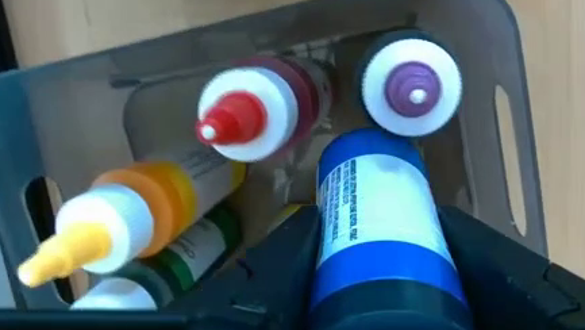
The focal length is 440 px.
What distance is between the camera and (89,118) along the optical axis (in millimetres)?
248

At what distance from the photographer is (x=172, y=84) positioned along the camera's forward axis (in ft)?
0.766

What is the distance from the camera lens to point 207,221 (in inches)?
8.53

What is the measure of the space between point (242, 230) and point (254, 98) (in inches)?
5.27

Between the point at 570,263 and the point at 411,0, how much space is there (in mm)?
157

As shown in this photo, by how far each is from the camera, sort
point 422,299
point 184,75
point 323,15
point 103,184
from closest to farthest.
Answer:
point 422,299 → point 103,184 → point 323,15 → point 184,75

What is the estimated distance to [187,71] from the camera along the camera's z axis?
230 millimetres

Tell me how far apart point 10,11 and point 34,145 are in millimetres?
72

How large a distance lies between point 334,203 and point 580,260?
18.4 centimetres

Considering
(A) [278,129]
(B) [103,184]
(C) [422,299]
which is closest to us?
(C) [422,299]

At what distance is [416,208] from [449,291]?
0.90 inches

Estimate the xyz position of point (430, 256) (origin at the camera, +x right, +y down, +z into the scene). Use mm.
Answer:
(25, 17, 78)

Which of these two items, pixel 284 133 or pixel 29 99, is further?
pixel 29 99

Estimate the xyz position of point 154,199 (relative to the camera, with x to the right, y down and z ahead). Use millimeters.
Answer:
(-48, 12, 159)

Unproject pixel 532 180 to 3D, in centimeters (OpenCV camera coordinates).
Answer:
(12.1, 0.8, 20.8)

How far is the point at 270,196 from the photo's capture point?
0.238 metres

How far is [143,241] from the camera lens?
0.154 meters

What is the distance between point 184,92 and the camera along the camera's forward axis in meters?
0.233

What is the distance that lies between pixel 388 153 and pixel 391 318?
5.5 centimetres

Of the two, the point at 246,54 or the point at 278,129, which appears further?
the point at 246,54

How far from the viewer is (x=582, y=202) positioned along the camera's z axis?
206 mm

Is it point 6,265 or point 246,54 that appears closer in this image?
point 246,54

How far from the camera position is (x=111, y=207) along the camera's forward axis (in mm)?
146
